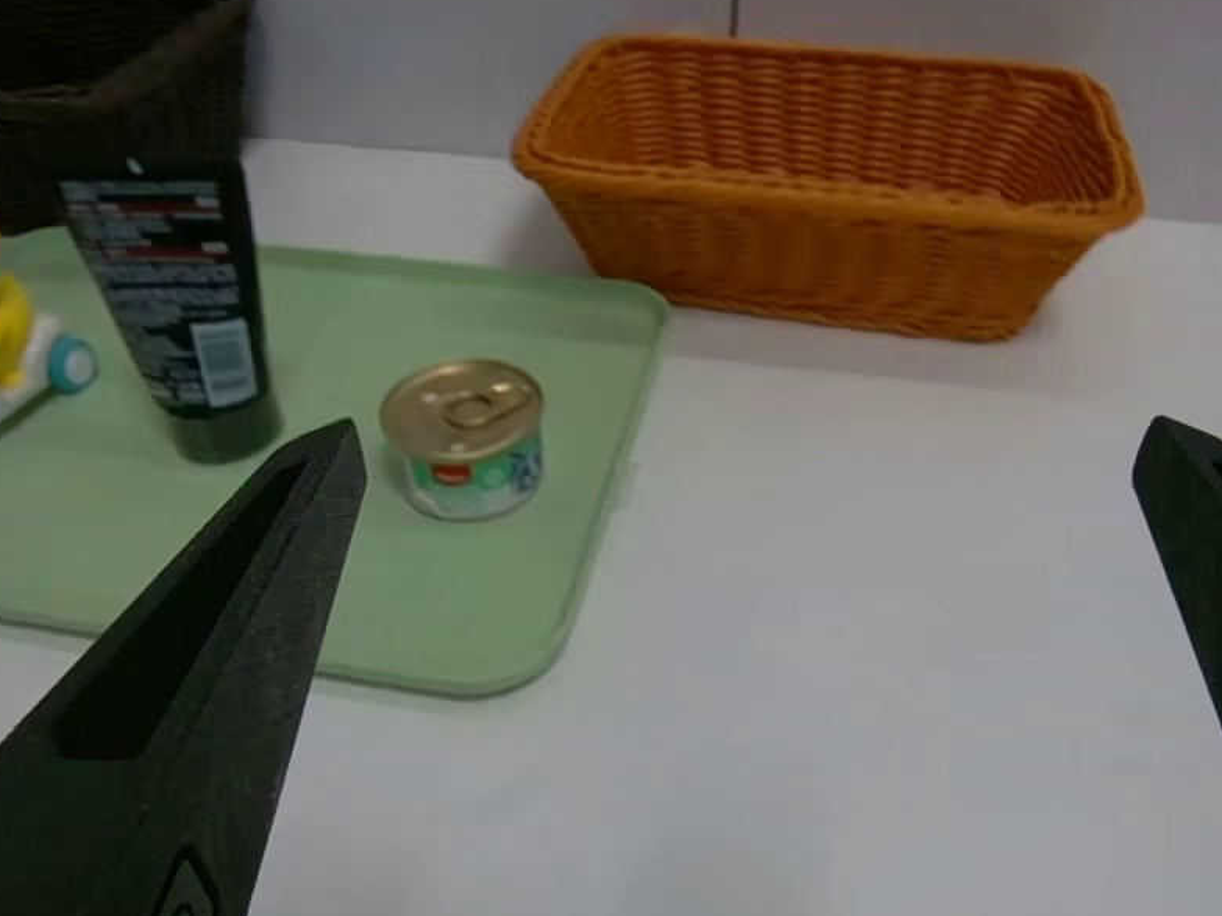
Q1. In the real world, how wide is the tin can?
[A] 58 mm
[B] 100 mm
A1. A

